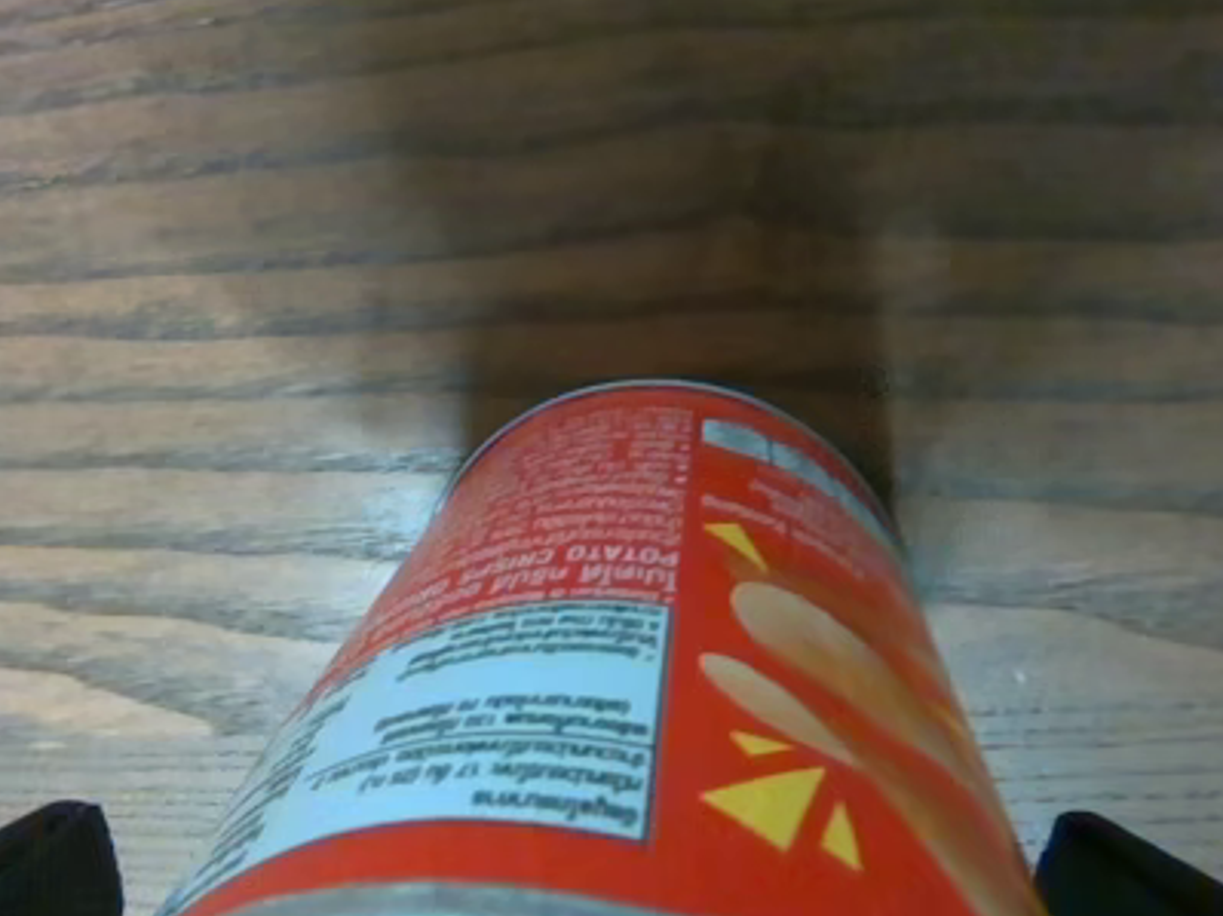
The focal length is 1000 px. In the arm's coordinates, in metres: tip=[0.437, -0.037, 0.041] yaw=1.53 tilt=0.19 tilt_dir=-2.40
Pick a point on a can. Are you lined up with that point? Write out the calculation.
Can: pixel (614, 831)
Spot straight below the gripper: (608, 634)
Offset right in the image ≈ 0.007 m
Offset up in the image ≈ 0.024 m, ignoring height (the point only appears below the landing spot because of the viewpoint)
Image right, in the arm's axes = (cos(yaw), sin(yaw)) = (cos(1.53), sin(1.53)) = (0.041, 0.999)
Image up, in the arm's axes = (-sin(yaw), cos(yaw)) = (-0.999, 0.041)
Move = offset right · image right + offset up · image up = 0.007 · (0.041, 0.999) + 0.024 · (-0.999, 0.041) = (-0.024, 0.008) m
Target = tip + move = (0.437, -0.037) + (-0.024, 0.008) = (0.413, -0.029) m
Distance to move = √((-0.024)² + 0.008²) = 0.025 m
Lined up (within 0.02 m)? 0.025 ≥ 0.02, so no
